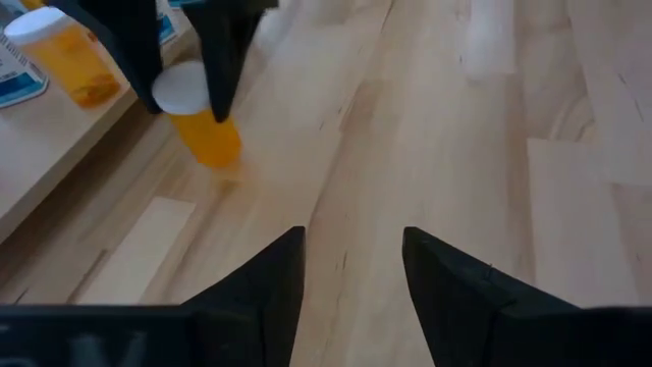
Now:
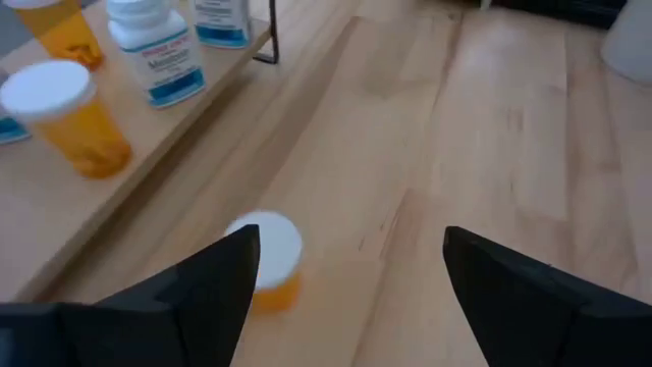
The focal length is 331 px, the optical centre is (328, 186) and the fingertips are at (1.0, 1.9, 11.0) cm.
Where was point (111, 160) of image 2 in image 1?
[101, 88]
